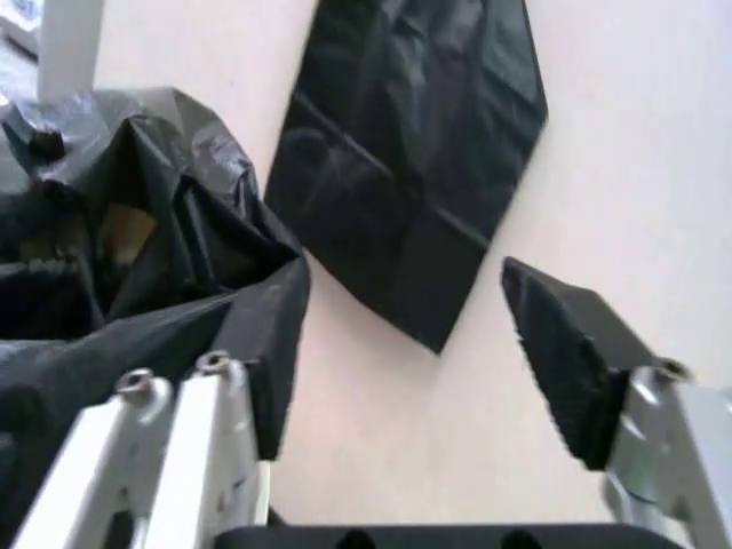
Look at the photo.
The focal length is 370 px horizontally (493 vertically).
For pixel (x=319, y=366) and pixel (x=532, y=256), how much farther from the camera is the first? Give it in cm. Format: JSON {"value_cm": 13.2}
Pixel (x=663, y=110) — depth? Give it in cm. Format: JSON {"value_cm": 36.2}
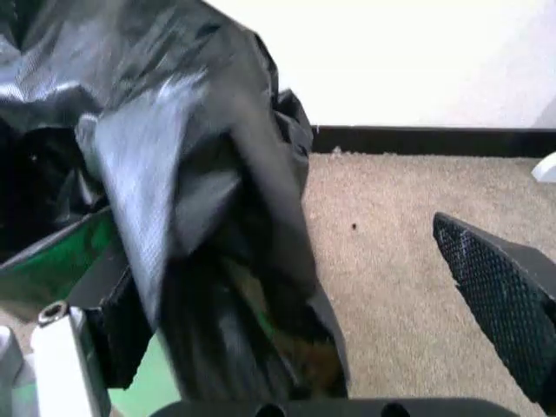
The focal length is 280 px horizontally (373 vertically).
Pixel (x=314, y=21) — depth? Give it in cm. Format: JSON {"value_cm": 53.5}
